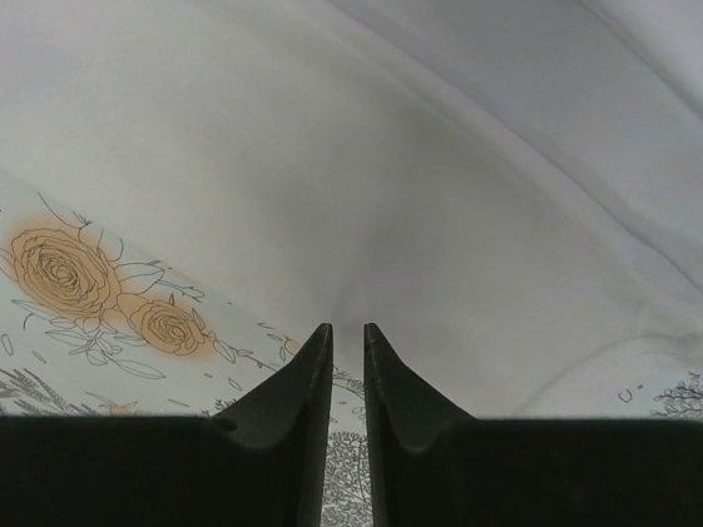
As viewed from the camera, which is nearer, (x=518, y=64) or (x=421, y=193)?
(x=518, y=64)

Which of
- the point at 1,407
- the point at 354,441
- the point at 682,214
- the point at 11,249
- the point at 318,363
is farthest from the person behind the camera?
the point at 1,407

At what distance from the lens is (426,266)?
152 mm

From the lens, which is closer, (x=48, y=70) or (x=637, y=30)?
(x=637, y=30)

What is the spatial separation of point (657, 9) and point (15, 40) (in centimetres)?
15.7

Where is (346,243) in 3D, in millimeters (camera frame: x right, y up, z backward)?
(-2, 6, -152)

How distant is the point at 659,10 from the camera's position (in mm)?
106

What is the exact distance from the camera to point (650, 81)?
114 mm

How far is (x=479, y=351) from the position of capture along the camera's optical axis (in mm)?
168

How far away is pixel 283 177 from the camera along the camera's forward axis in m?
0.142

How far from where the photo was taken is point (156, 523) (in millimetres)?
30

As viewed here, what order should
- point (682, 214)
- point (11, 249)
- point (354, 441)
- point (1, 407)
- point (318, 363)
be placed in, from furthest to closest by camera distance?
point (1, 407), point (354, 441), point (11, 249), point (682, 214), point (318, 363)

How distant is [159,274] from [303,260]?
0.052 m

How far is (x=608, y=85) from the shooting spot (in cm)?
11.5

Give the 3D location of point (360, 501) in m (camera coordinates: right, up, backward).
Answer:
(0.004, -0.113, -0.231)

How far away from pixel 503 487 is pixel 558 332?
14.0 cm

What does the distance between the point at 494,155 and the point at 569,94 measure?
0.022 m

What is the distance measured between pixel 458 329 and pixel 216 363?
9.4cm

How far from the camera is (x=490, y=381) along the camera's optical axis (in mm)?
175

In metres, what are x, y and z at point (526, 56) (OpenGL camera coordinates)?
(0.041, 0.048, -0.115)

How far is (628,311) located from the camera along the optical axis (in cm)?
14.9

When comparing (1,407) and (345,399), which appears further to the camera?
(1,407)

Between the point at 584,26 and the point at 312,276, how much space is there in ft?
0.328
